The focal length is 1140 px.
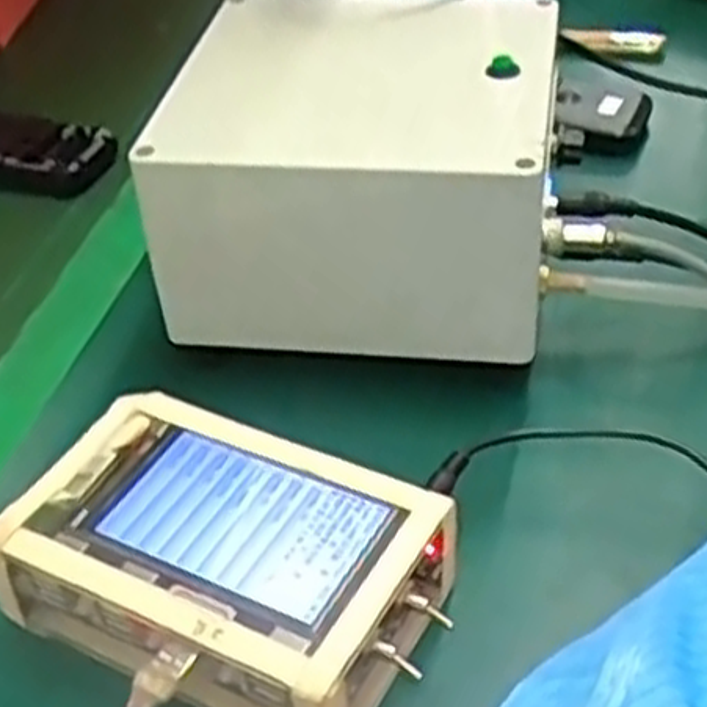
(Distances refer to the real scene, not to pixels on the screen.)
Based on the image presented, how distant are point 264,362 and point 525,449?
121mm

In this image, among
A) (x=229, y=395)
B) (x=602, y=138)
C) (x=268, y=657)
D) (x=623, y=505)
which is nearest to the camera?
(x=268, y=657)

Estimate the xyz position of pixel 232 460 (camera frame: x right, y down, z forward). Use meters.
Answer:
(-0.043, 0.038, 0.401)

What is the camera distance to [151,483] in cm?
39.6

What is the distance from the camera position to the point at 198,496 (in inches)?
15.38

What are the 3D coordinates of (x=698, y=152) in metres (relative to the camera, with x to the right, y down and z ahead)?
(0.190, -0.111, 0.629)

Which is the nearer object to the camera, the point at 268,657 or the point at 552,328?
the point at 268,657

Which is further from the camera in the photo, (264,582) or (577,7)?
(577,7)

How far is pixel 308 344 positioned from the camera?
0.48m

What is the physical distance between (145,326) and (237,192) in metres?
0.10

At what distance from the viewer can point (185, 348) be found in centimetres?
49.3

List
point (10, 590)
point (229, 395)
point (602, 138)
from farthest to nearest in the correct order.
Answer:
point (602, 138) → point (229, 395) → point (10, 590)

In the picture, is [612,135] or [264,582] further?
[612,135]

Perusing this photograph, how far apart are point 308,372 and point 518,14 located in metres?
0.18

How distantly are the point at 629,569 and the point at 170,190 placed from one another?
0.747 feet

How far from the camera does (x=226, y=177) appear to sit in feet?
1.41

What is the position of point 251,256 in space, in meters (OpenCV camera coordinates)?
(-0.040, -0.038, 0.452)

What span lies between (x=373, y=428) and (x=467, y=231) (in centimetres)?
9.5

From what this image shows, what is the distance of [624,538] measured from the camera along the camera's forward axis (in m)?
0.43

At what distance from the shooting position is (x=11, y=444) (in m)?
0.47

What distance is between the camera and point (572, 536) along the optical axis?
431 millimetres

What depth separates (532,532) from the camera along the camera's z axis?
0.43 metres

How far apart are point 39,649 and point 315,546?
10.5cm
